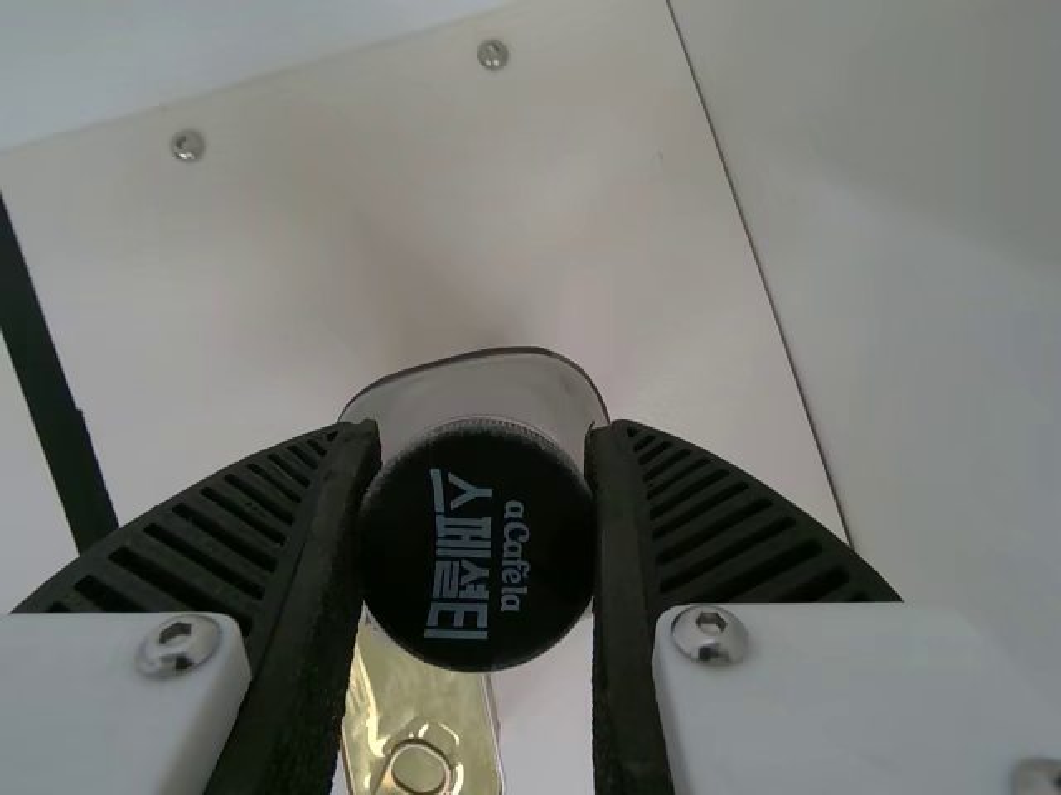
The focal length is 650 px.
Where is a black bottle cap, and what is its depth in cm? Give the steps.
Location: (476, 517)
Edge pixels: (477, 421), (477, 669)
Span in the image = 669 - 421 = 248 px
Actual span ≈ 3.9 cm
Distance = focal length * actual span / span in the image = 650 * 3.9 / 248 = 10.2 cm
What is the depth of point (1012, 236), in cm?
16.6
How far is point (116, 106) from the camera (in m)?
0.27
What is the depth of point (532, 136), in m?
0.28
